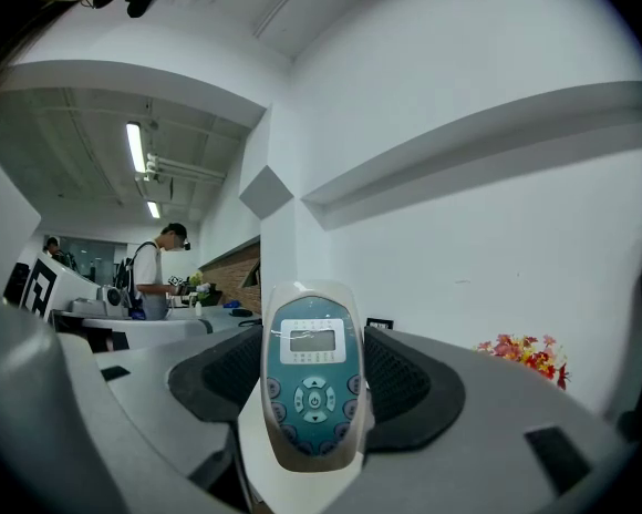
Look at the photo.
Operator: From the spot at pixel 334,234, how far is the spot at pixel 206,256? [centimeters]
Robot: 342.6
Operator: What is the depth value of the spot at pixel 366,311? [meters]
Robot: 0.696
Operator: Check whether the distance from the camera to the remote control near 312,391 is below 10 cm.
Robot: Yes.
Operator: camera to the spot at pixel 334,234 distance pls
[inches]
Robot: 33.1
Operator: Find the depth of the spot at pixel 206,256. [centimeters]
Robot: 315.2
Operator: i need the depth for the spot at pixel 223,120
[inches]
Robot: 63.0
